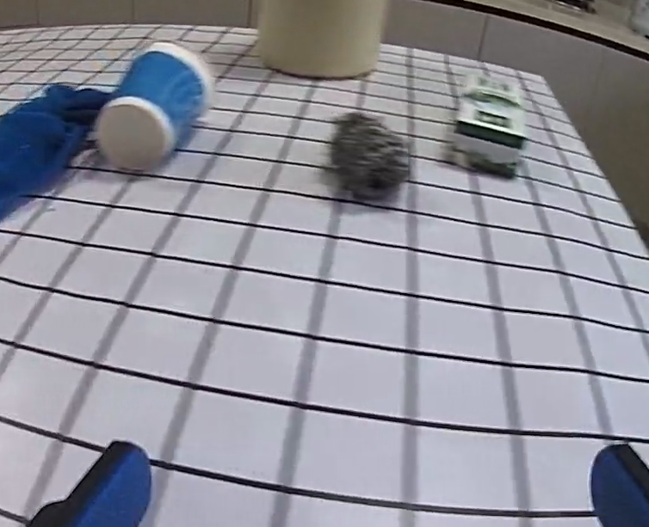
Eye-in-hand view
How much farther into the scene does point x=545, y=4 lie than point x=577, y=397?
131.6 cm
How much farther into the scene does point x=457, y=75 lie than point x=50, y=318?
32.1 cm
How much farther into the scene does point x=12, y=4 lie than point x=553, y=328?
134.4 cm
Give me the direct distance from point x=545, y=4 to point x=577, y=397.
174.3 cm
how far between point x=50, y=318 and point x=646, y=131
196.2 cm
